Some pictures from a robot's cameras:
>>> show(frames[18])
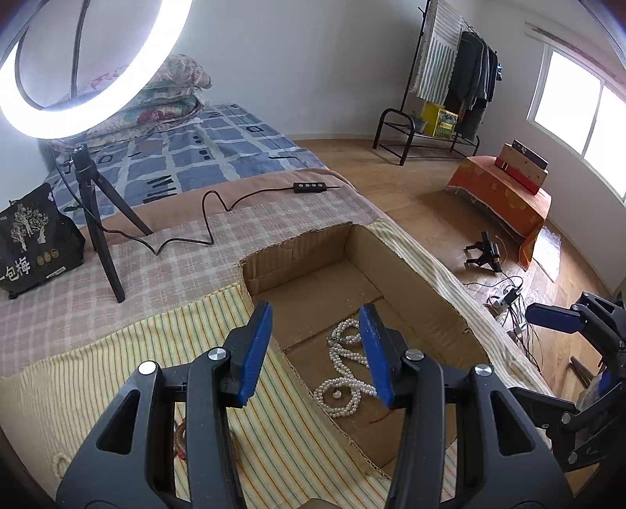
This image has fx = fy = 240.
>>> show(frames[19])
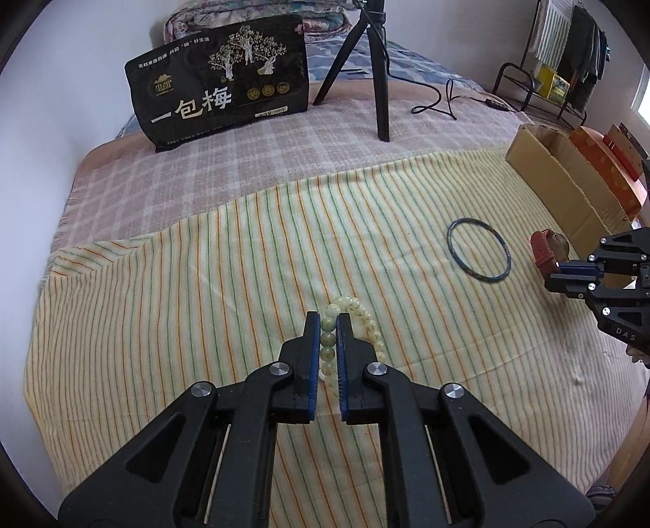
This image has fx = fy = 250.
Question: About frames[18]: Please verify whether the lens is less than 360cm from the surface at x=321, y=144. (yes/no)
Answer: Yes.

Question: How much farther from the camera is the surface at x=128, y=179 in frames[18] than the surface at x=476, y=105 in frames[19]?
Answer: 8.6cm.

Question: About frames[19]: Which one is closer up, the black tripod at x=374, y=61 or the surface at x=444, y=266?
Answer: The surface at x=444, y=266.

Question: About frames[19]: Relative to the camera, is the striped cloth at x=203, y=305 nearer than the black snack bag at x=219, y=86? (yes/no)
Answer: Yes.

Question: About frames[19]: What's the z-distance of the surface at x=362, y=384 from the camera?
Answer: 7.5cm.

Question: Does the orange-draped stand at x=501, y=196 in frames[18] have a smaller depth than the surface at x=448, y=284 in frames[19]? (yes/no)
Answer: No.

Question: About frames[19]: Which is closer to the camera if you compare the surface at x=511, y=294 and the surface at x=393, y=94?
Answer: The surface at x=511, y=294.

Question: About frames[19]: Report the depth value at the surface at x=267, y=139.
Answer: 26.8cm.

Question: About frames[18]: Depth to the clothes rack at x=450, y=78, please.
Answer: 139.5cm.

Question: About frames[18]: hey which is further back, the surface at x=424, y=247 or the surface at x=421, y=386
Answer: The surface at x=424, y=247.

